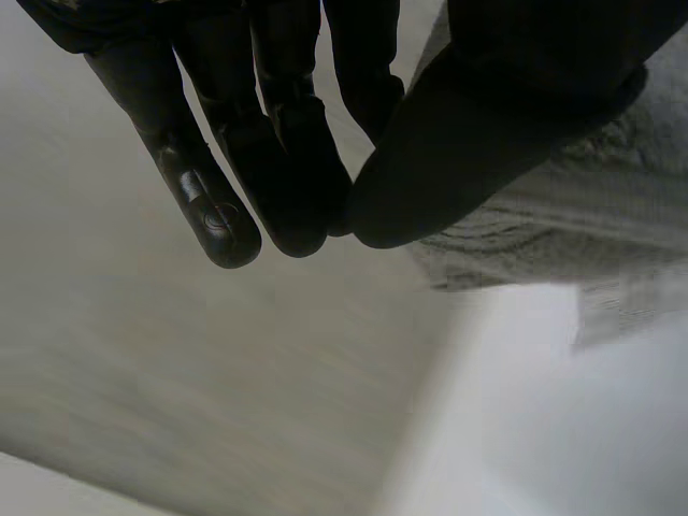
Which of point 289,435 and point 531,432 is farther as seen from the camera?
point 289,435

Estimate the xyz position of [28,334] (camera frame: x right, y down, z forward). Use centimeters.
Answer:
(-38.6, 8.9, 50.9)

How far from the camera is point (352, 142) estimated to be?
1.940 ft

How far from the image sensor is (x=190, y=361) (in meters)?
0.542

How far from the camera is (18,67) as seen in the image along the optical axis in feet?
1.685

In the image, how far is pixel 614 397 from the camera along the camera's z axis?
35.0cm

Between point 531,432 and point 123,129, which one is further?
point 123,129

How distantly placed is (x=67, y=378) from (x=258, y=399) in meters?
0.235

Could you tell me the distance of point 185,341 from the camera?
21.32 inches

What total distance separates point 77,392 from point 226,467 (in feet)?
0.680

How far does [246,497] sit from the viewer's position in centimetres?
55.1

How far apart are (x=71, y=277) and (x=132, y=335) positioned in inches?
4.05

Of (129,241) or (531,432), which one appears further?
(129,241)

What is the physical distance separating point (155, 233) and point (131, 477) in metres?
0.310

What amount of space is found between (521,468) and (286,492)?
31.3cm

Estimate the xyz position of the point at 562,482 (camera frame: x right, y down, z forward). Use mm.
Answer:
(186, 189, 358)

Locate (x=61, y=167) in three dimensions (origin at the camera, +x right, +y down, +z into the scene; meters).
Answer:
(-0.352, -0.117, 0.519)

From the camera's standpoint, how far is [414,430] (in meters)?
0.595

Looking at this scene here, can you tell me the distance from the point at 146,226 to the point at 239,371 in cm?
22.2

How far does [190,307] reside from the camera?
0.544 metres

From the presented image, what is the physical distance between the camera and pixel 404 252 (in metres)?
0.599
